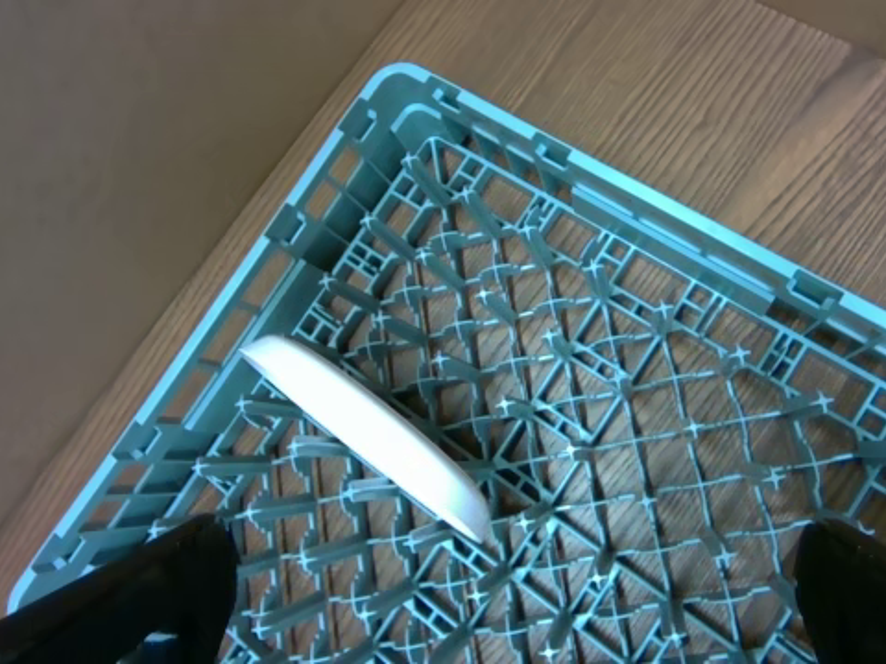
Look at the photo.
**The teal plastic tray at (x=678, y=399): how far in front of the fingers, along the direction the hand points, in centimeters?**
30.6 centimeters from the fingertips.

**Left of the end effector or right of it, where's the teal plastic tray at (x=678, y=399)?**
Right, as far as I can tell.

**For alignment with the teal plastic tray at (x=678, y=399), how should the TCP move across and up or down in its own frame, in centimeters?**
Move 11.7 centimeters right and 15.7 centimeters down.

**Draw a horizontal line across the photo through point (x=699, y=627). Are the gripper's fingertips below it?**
No.

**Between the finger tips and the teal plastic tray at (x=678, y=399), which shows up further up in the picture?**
The teal plastic tray at (x=678, y=399) is further up in the picture.

